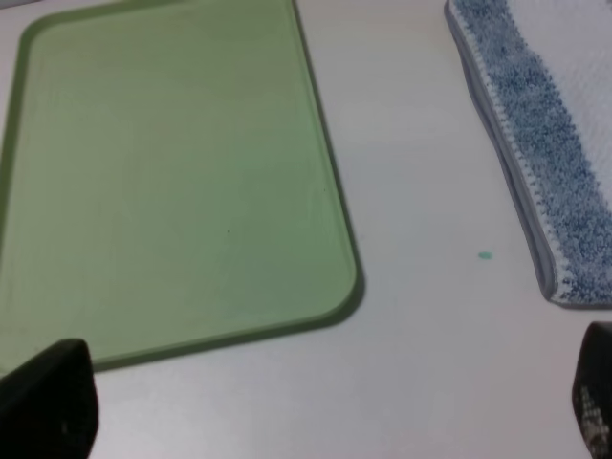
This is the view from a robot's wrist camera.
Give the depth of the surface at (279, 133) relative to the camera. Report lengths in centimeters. 47.3 cm.
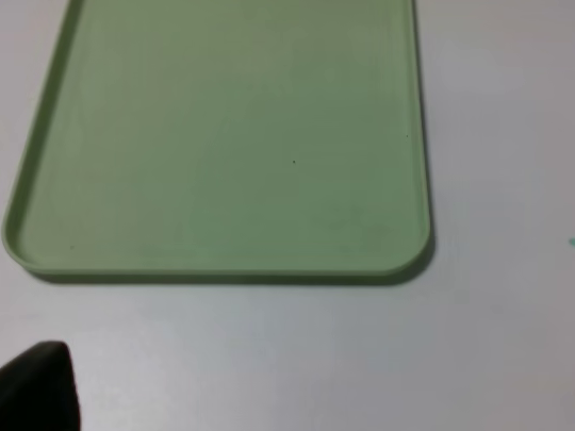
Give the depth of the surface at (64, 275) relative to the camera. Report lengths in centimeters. 39.8 cm.
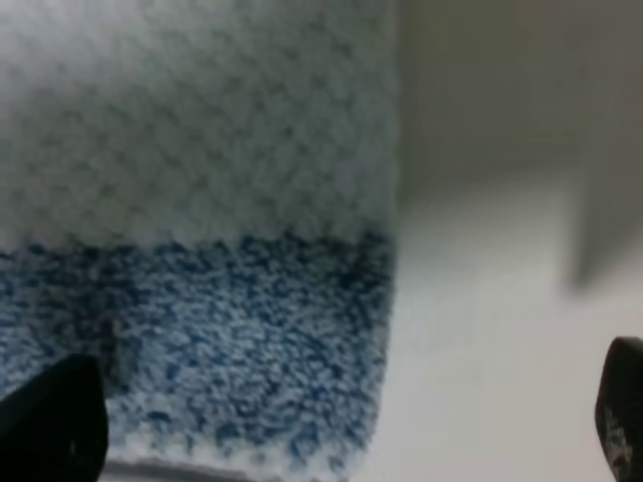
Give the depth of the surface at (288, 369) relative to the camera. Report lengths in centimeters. 13.3 cm.
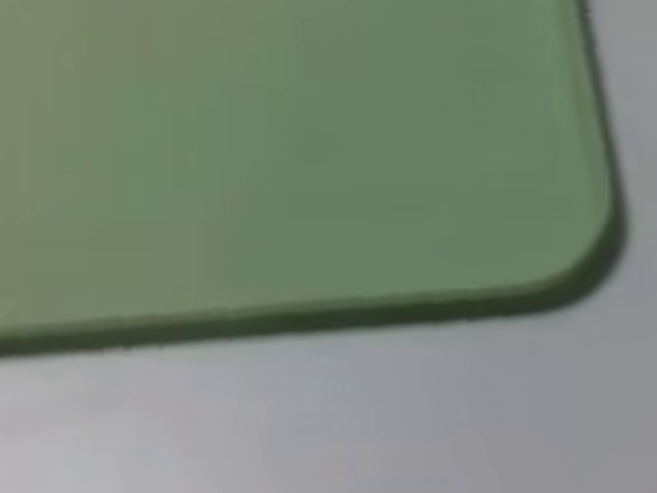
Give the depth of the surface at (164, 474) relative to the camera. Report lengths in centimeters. 37.4 cm.
